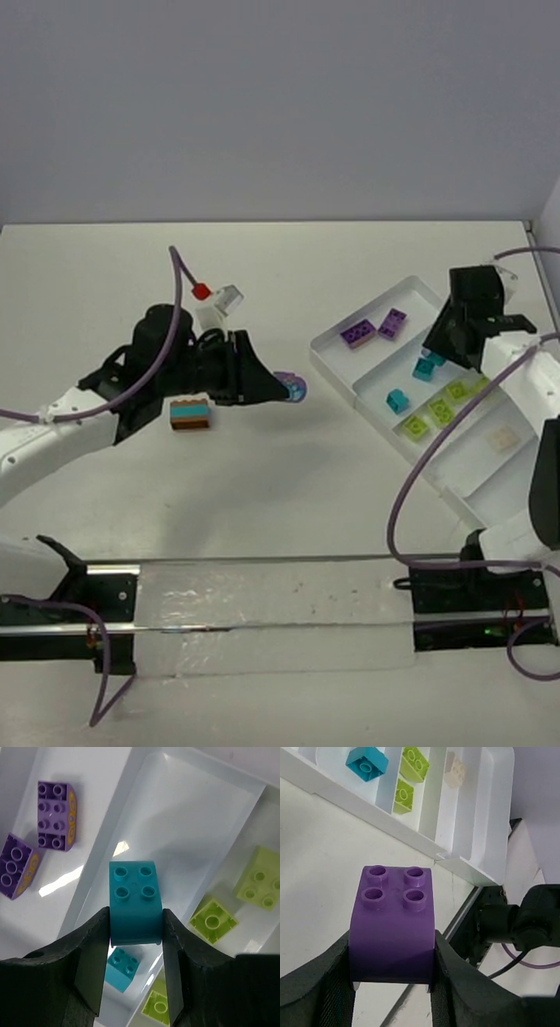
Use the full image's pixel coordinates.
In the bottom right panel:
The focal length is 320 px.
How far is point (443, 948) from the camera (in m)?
0.12
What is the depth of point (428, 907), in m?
0.13
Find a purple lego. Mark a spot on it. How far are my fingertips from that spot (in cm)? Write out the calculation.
Where the fingertips would meet: at (394, 934), depth ≈ 14.9 cm
Purple lego: at (394, 923), depth ≈ 12.1 cm
Ahead = object depth − fingertip depth = 12.1 − 14.9 = -2.8 cm
Right of the fingertips ≈ 0.1 cm
Down from the fingertips ≈ -0.8 cm
Distance = √(ahead² + right² + down²) = √((-2.8)² + 0.1² + (-0.8)²) = 2.9 cm
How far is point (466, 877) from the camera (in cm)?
49.9
